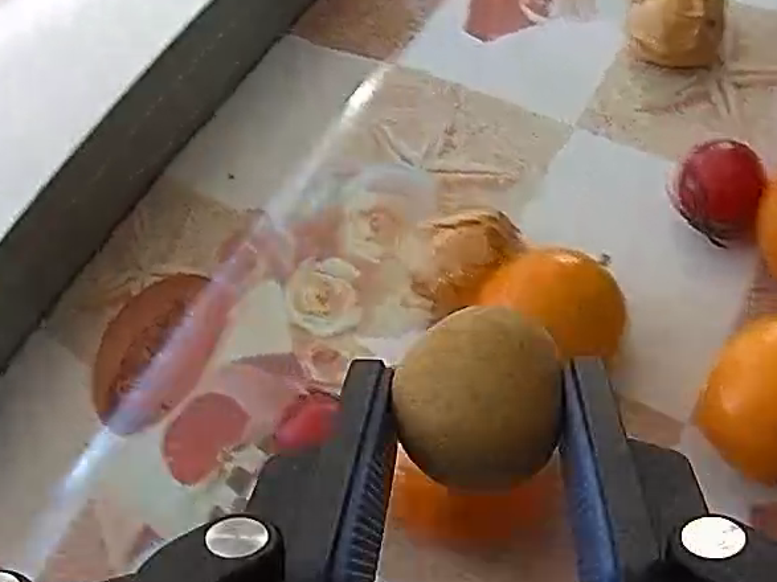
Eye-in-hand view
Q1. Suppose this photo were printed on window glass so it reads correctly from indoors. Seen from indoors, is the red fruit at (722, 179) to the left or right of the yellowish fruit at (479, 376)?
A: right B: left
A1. A: right

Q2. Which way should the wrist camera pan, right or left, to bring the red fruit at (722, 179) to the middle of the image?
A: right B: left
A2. A: right

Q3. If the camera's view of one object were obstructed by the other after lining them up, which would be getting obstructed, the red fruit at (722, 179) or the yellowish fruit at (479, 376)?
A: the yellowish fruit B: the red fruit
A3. B: the red fruit

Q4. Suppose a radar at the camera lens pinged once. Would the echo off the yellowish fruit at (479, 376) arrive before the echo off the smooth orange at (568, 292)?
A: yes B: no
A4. A: yes

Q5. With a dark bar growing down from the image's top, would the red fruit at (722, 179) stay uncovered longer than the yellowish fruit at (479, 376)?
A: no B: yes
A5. A: no

